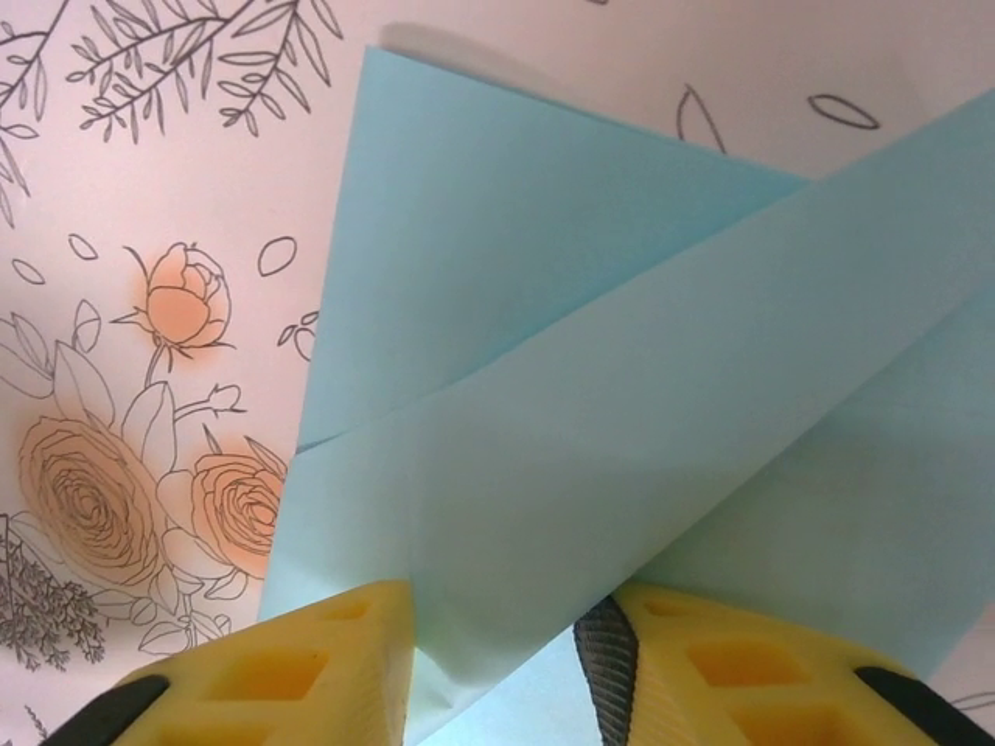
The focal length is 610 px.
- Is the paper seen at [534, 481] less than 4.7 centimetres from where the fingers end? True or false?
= true
